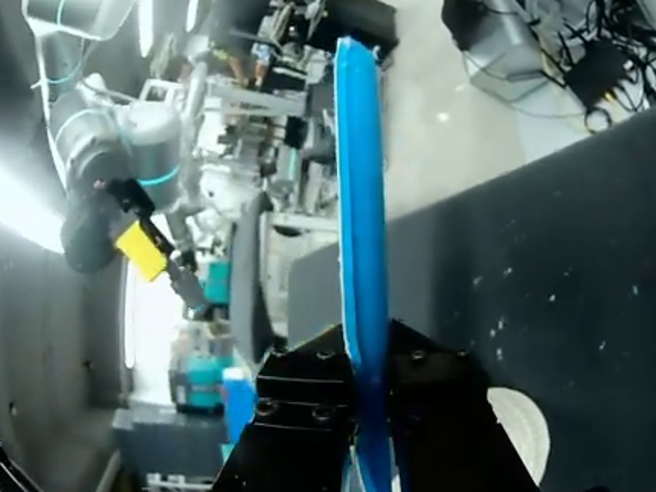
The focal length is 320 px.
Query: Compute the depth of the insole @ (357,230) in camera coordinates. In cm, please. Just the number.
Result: 8.4
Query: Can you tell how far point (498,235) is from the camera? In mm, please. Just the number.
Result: 201
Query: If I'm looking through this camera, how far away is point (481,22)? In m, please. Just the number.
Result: 0.690
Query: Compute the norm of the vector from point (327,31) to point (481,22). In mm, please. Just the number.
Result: 1293
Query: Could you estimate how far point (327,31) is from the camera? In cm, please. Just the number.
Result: 168.5
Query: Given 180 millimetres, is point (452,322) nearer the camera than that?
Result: no
